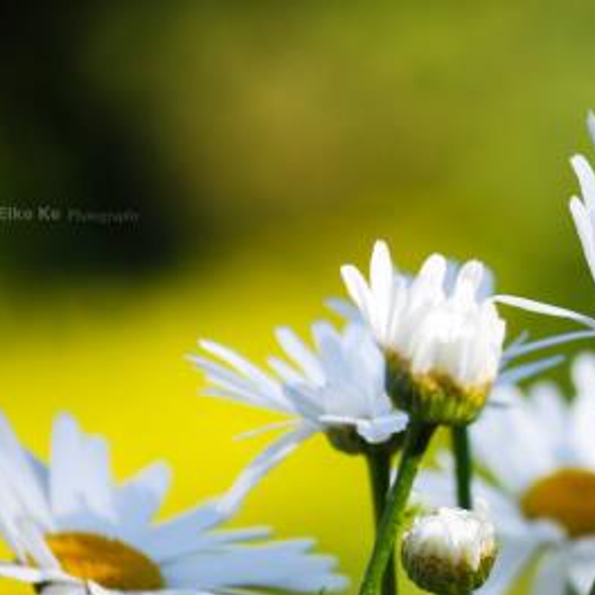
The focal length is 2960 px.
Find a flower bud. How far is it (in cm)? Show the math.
Pixel: (449, 551)
Edge pixels: (404, 564), (496, 537)
Size in the image = √((496 − 404)² + (564 − 537)²) = 96 px
Real size ≈ 1.5 cm
Depth = focal length × real size / size in the image = 2960 × 1.5 / 96 = 46.2 cm
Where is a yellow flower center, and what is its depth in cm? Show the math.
Pixel: (104, 562)
Edge pixels: (48, 542), (163, 582)
Size in the image = √((163 − 48)² + (582 − 542)²) = 122 px
Real size ≈ 2.1 cm
Depth = focal length × real size / size in the image = 2960 × 2.1 / 122 = 51.0 cm
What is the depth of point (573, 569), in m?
0.59
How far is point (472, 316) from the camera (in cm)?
45.3
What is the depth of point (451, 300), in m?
0.45
